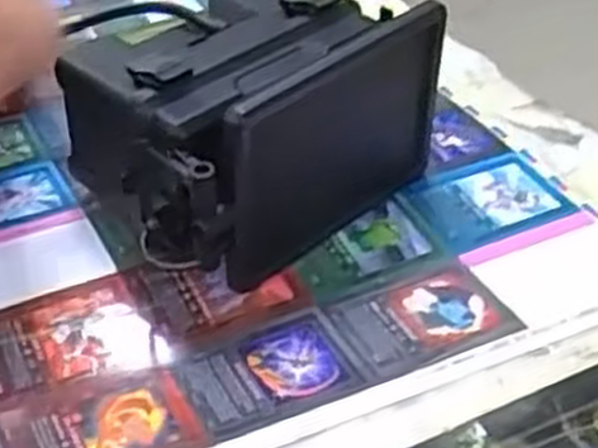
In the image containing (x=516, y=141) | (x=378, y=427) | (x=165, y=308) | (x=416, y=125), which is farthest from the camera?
(x=516, y=141)

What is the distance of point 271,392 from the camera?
0.501 meters

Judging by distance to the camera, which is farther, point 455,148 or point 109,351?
point 455,148

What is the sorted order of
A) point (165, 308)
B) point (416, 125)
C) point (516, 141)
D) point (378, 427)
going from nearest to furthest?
point (378, 427) < point (165, 308) < point (416, 125) < point (516, 141)

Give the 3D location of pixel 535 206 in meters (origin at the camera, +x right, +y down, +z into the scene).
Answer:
(0.142, -0.010, 0.618)

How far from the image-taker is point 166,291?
54.4 cm

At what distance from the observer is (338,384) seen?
0.503 metres

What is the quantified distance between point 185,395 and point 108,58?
0.188m

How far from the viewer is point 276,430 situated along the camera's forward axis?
478 millimetres

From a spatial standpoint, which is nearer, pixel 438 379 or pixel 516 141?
pixel 438 379

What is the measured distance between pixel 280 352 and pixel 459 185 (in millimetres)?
176

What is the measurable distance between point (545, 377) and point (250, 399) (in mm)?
148

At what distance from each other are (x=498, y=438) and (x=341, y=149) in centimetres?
18.2

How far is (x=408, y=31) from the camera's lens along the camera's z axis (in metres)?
0.551

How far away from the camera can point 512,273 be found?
1.869 ft

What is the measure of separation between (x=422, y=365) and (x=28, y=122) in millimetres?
324

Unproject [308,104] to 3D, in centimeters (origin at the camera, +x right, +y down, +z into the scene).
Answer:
(0.5, -6.3, 52.4)

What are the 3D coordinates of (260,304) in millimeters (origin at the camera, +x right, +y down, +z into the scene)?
(-21, 44, 547)

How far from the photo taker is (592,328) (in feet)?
1.765

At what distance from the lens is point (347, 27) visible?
1.871 feet

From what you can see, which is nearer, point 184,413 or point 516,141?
point 184,413

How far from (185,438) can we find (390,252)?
17.6 cm

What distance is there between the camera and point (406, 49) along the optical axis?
0.555m
